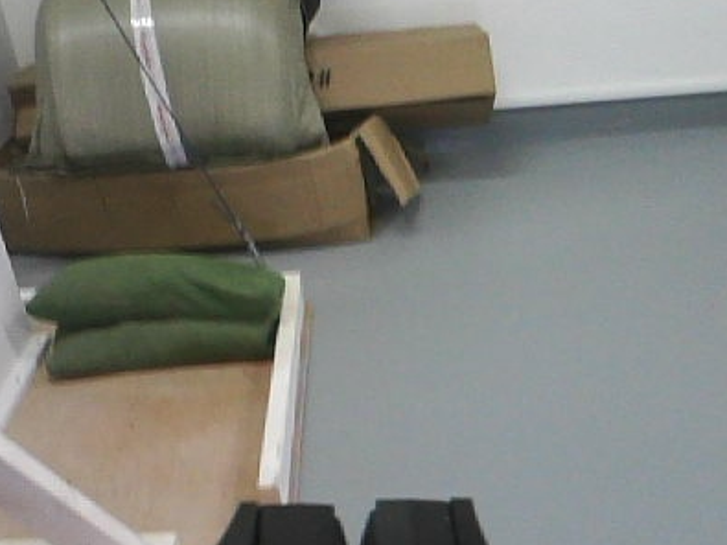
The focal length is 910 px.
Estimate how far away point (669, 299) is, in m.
1.880
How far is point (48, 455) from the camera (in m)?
1.573
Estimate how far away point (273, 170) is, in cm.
205.8
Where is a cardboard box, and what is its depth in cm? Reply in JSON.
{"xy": [308, 197], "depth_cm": 211.4}
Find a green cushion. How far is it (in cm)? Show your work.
Position in the image: (100, 291)
Endpoints: (37, 294), (281, 284)
Size in the image = √((281 - 37)² + (294 - 284)²) = 244 px
Physical size ≈ 46.1 cm
Distance = focal length × physical size / size in the image = 910 × 46.1 / 244 = 171.9 cm
